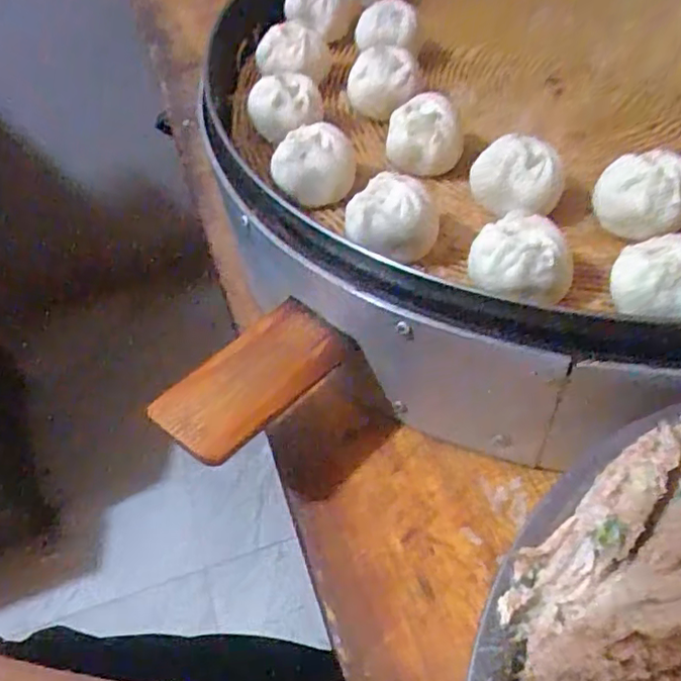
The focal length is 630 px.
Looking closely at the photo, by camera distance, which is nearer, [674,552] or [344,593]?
[674,552]

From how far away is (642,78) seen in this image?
36.6 cm

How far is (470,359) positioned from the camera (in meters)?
0.258

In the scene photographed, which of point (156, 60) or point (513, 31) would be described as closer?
point (513, 31)

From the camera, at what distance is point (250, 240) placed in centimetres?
31.6

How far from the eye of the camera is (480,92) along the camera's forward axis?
0.377 meters

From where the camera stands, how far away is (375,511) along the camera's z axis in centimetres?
30.0

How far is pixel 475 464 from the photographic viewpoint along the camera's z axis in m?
0.310

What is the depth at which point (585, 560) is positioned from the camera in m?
0.193

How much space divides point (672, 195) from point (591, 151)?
8.2 centimetres

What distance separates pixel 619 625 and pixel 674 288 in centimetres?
13.1

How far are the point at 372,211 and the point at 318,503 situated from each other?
0.139m

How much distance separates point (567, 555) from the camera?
0.635 feet

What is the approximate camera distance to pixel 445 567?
28.2 cm

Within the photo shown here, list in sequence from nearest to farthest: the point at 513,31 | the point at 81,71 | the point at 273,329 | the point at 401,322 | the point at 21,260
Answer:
the point at 401,322, the point at 273,329, the point at 513,31, the point at 21,260, the point at 81,71

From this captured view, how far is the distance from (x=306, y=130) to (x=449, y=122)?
0.073 meters

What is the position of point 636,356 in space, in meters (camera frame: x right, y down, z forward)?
(0.106, 0.006, 0.229)

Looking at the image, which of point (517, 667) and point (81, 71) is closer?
point (517, 667)

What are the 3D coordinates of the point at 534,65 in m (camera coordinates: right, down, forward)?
(0.117, -0.166, 0.382)

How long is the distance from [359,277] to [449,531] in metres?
0.124

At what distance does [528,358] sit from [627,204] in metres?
0.095

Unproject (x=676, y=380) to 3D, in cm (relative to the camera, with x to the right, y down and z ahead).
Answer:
(12.2, 1.4, 23.0)

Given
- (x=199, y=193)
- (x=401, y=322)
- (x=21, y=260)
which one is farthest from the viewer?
(x=21, y=260)
